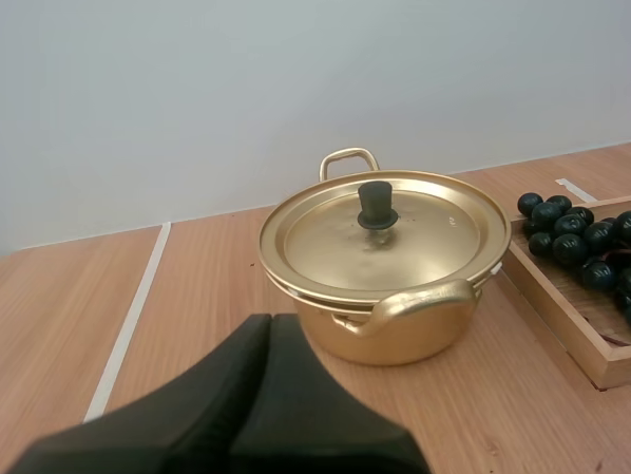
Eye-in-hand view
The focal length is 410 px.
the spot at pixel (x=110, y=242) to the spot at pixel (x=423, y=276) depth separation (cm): 24.4
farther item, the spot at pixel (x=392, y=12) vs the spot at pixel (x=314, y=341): spot at pixel (x=392, y=12)
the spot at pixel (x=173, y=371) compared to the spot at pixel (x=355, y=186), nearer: spot at pixel (x=173, y=371)
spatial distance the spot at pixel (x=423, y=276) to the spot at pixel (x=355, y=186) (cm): 13.0
